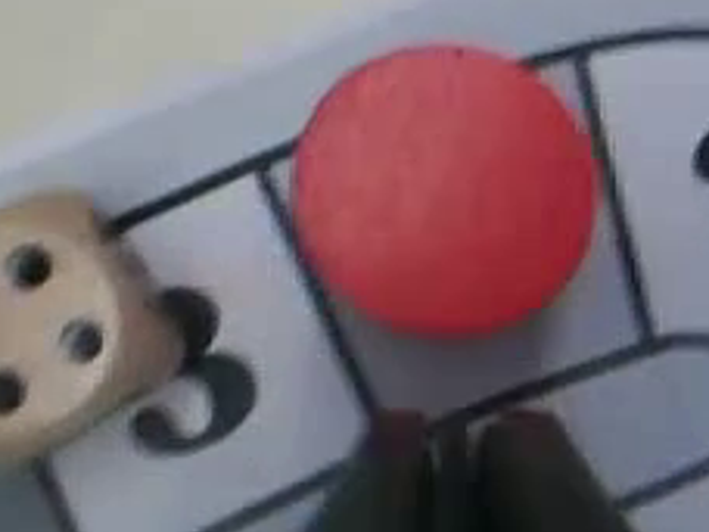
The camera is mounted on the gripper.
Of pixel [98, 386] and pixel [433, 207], pixel [98, 386] is lower.
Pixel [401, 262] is 5.5 centimetres above the table.
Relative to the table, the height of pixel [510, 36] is 0.0 centimetres.
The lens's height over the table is 21.7 centimetres.
